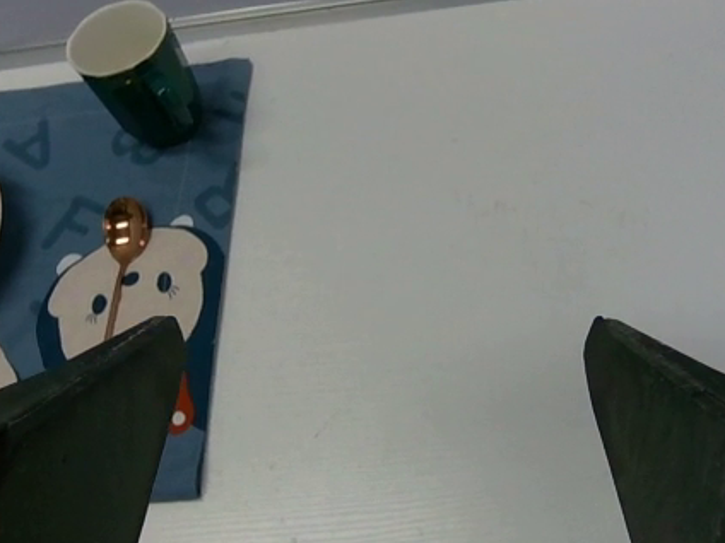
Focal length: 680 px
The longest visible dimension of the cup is 0.124 meters.
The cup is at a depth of 0.516 meters.
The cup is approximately 0.078 meters in width.
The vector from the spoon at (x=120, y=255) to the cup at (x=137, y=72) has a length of 0.147 meters.
